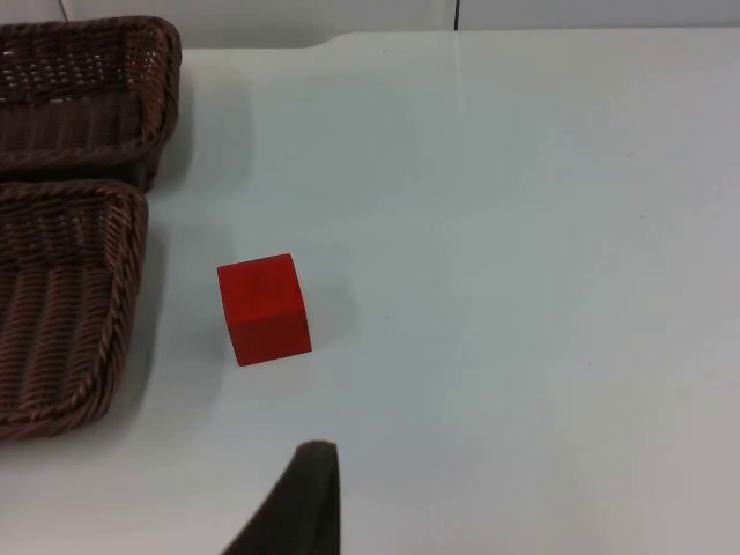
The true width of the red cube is 4.8 centimetres.
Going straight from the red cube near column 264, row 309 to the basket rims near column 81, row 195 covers 15.8 centimetres.
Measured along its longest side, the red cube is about 6.8 centimetres.
